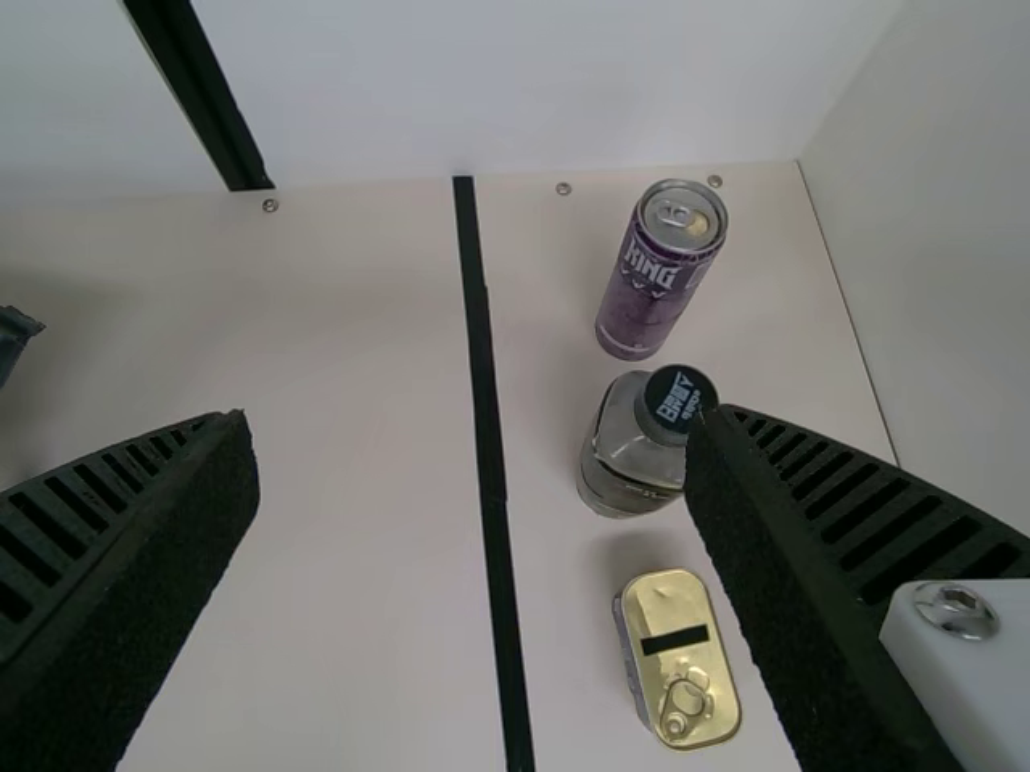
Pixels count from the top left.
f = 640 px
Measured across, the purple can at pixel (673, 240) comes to 5.4 cm.
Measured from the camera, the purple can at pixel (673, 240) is 36.8 cm away.
